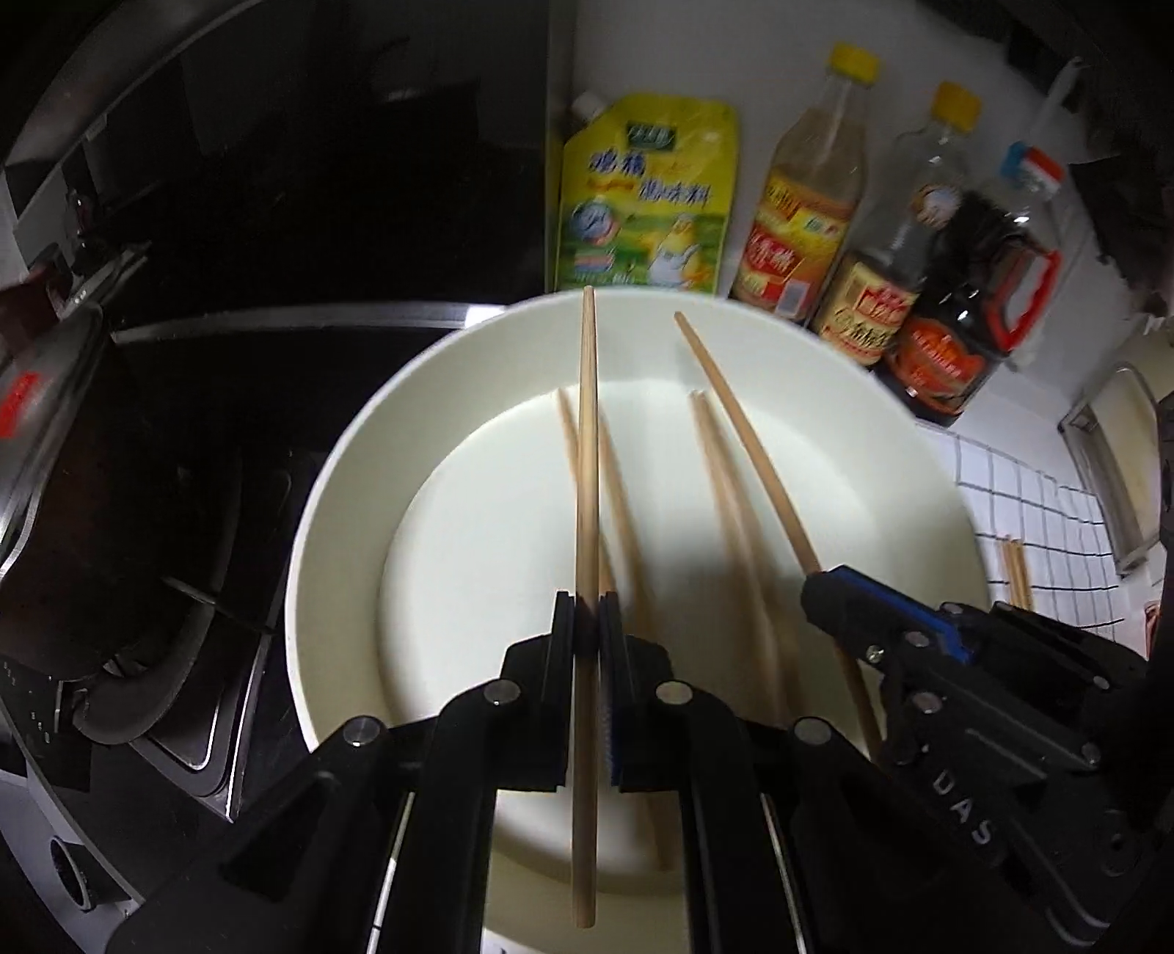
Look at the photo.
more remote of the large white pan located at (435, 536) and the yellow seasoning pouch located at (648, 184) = the yellow seasoning pouch
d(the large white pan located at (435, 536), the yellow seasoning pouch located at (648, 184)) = 27.6cm
